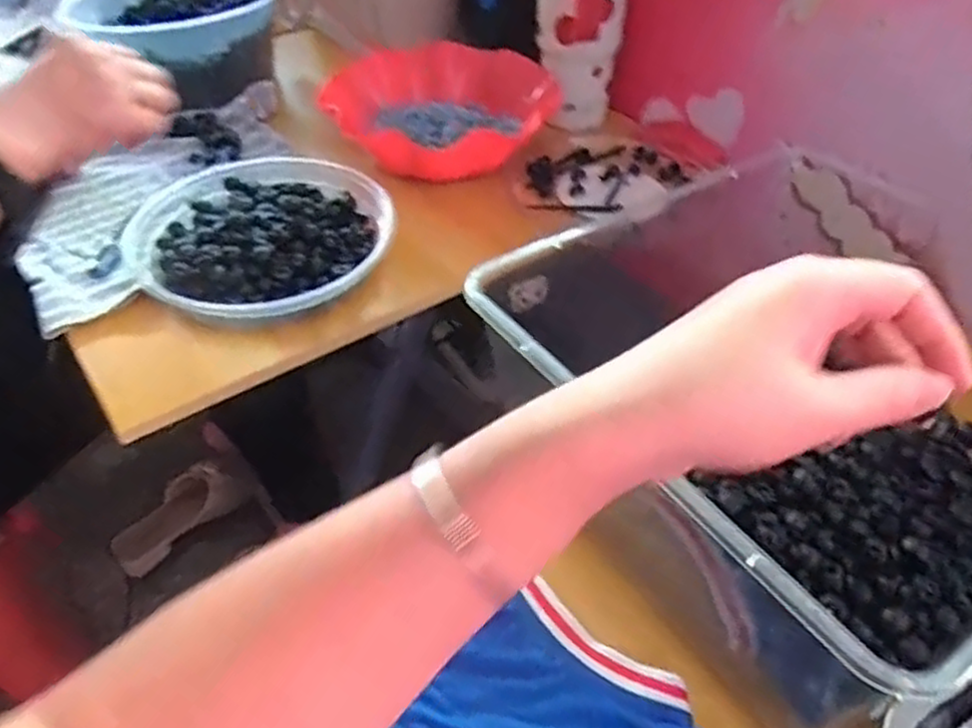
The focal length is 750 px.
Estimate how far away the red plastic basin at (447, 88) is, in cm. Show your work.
Endpoints: (322, 111), (555, 78)
True size ≈ 24.3 cm
Apparent size = √((555 − 322)² + (111 − 78)²) = 235 px
Distance = focal length × true size ÷ apparent size = 750 × 24.3 ÷ 235 = 77.6 cm
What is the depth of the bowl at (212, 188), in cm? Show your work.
Endpoints: (124, 264), (394, 209)
True size ≈ 22.0 cm
Apparent size = √((394 − 124)² + (264 − 209)²) = 276 px
Distance = focal length × true size ÷ apparent size = 750 × 22.0 ÷ 276 = 59.8 cm
